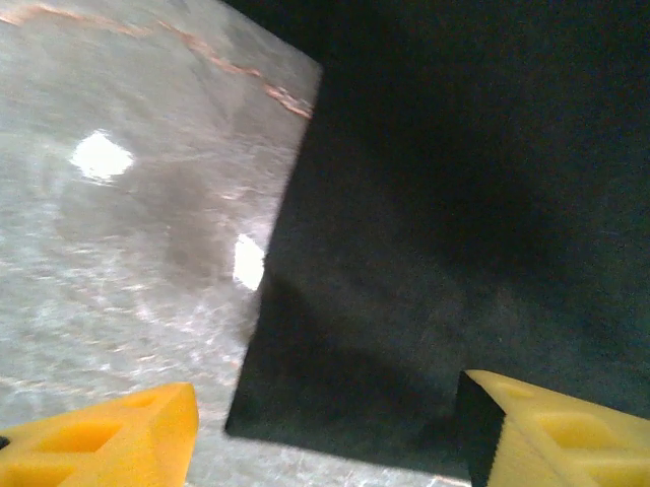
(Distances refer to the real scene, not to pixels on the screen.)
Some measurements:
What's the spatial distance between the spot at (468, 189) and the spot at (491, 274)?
3.0 cm.

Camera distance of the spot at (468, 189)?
11.5 cm.

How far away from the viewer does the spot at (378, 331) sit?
13.1 cm.

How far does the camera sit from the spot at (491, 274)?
12.7 cm.

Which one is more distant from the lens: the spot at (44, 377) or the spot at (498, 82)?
The spot at (44, 377).

